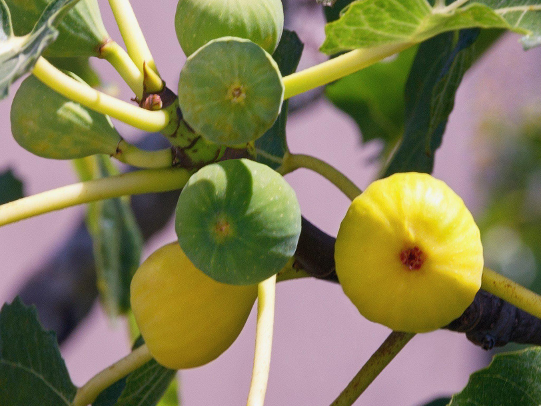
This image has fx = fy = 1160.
- Before I do anything, I need to know how wide the small green fruit seen at (x=238, y=221) is. Measure in inches.
- 1.5 inches.
- Width of the fig seen at (x=410, y=253) please. Measure in inches.
- 1.8 inches.
- Tell me how far into the scene the small green fruit seen at (x=238, y=221) sits, measured from the camera. Measure in inches.
- 13.1 inches.
- distance the small green fruit seen at (x=238, y=221) and the fig seen at (x=410, y=253)
Measure in inches.
- 2.2 inches.
- What depth would a depth sensor at the camera report for the fig seen at (x=410, y=253)? Measure in inches.
- 13.9 inches.
